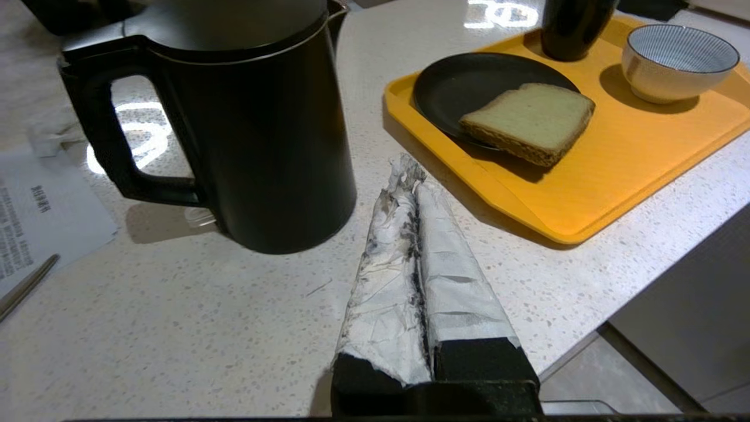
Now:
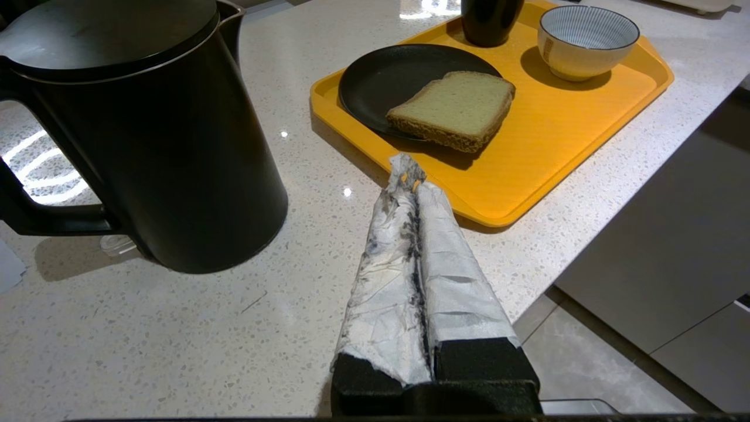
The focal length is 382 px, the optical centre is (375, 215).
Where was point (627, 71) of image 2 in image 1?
[718, 97]
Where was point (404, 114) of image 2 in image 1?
[478, 121]
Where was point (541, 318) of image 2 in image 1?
[582, 345]
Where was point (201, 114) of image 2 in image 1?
[301, 103]
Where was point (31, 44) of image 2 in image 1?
[166, 28]
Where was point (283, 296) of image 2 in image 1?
[346, 285]
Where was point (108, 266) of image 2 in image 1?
[187, 236]
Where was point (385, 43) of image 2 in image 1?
[460, 50]
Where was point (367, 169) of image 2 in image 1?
[436, 171]
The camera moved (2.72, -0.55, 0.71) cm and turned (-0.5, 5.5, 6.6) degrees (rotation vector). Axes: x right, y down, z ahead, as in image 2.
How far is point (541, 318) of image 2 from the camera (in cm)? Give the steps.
Same point in image 1: (582, 345)
Lens distortion: small
With the camera's turn undone = (582, 345) rotated by (0.5, -5.5, -6.6) degrees = (549, 314)
Parallax in x = 549 - 541 = 8 px, too small to triangulate
Depth ~ 115.3 cm
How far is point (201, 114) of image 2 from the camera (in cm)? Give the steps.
Same point in image 1: (301, 103)
Lens distortion: small
With the camera's turn undone = (301, 103) rotated by (0.5, -5.5, -6.6) degrees = (249, 108)
Parallax in x = 249 - 201 = 48 px
Pixels from centre = 249 - 375 = -126 px
Depth = (focal length * move right - pixels from centre * move ahead) / parallax = (382 * 2.72 - (-126) * 0.71) / 48 = (1039.04 - (-89.46)) / 48 = 1128.5 / 48 = 23.5 cm
